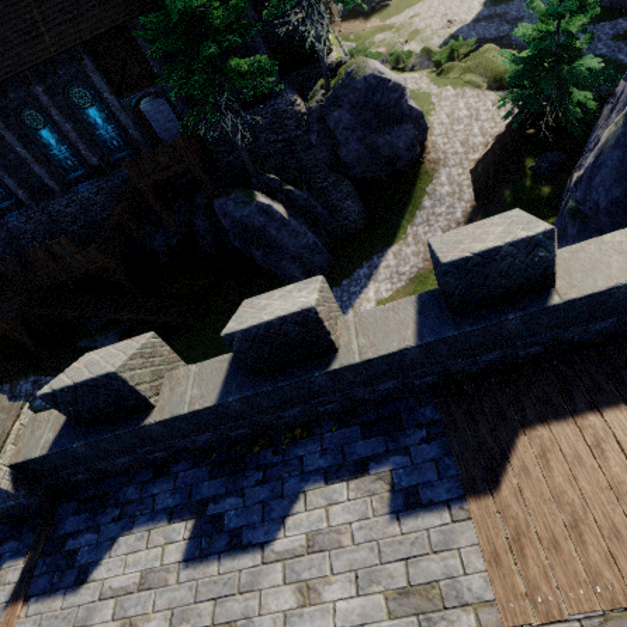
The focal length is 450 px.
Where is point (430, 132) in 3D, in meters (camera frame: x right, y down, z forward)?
(7.16, -10.91, 27.00)

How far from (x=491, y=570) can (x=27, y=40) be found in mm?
27744

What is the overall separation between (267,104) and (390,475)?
22566 mm

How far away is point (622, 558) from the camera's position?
14.4ft

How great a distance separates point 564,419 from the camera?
18.1ft

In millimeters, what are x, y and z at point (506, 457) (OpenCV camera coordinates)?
(2443, 1819, 5526)

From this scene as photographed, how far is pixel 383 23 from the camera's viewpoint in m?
51.1

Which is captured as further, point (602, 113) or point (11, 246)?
point (11, 246)

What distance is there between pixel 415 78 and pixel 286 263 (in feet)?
61.5

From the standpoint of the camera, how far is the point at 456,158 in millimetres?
25401

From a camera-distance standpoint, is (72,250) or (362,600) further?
(72,250)

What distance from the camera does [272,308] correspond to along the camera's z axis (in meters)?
6.21

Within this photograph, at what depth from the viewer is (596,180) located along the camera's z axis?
17.5m

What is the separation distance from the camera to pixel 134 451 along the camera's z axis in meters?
7.38

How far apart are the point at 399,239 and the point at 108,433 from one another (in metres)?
20.3

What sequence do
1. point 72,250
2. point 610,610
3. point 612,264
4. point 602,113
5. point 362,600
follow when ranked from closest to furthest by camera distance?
point 610,610 → point 362,600 → point 612,264 → point 602,113 → point 72,250

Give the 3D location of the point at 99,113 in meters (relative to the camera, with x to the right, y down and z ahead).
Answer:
(-11.16, -10.47, 24.30)

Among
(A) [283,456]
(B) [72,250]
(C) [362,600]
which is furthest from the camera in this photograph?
(B) [72,250]

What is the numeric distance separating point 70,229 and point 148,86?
10.1 metres

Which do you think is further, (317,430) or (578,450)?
(317,430)

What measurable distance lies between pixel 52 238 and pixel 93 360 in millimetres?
25208

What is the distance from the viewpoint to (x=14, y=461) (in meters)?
7.44

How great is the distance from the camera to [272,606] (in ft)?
17.9
